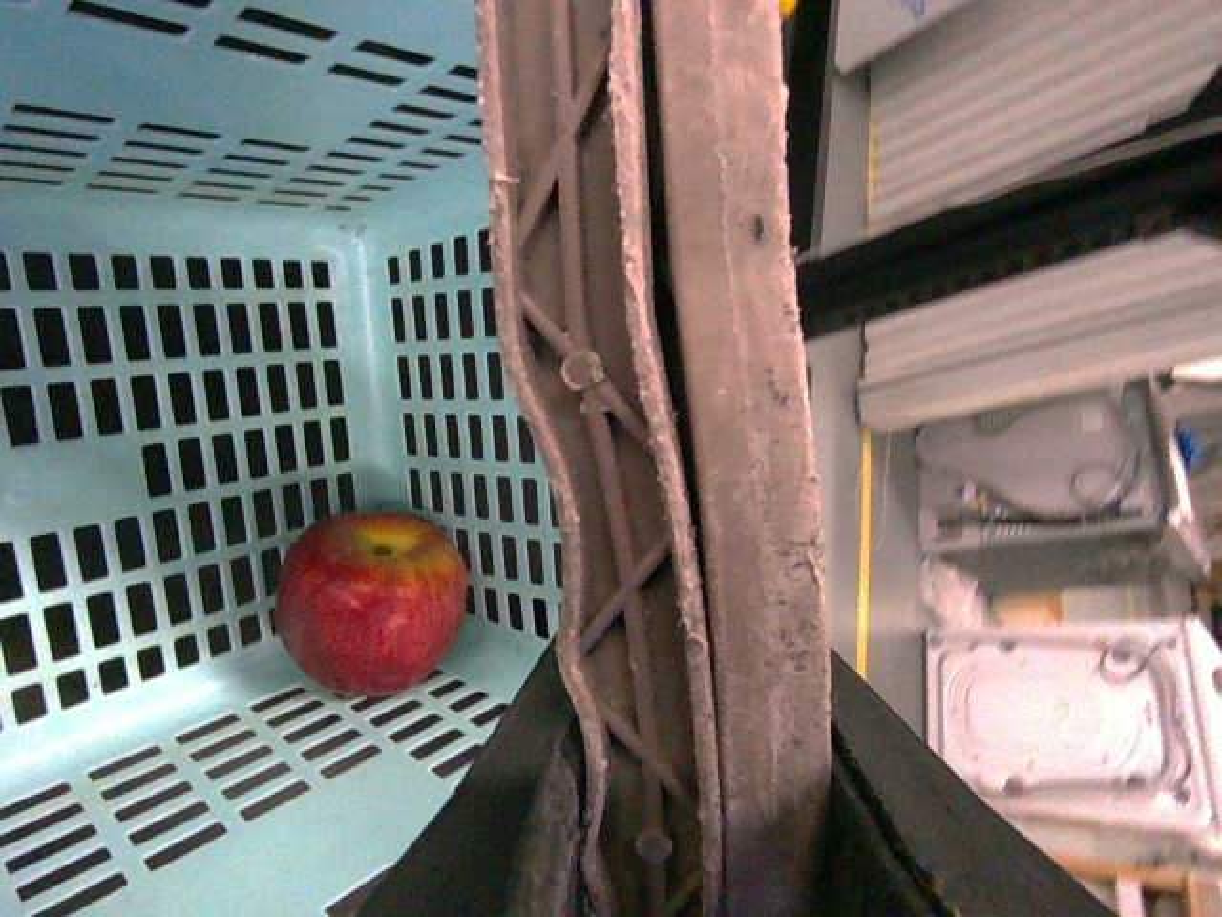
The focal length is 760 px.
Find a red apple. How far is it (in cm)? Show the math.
Position in the image: (375, 604)
Opposite edges: (276, 593), (464, 614)
Size in pixels = sqrt((464 - 276)**2 + (614 - 593)**2) = 189 px
Physical size ~ 7.6 cm
Depth = focal length * physical size / size in pixels = 760 * 7.6 / 189 = 30.6 cm
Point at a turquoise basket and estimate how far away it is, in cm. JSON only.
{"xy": [170, 383], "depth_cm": 30.1}
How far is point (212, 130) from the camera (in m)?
0.230
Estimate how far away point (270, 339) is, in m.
0.329
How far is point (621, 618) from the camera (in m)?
0.077
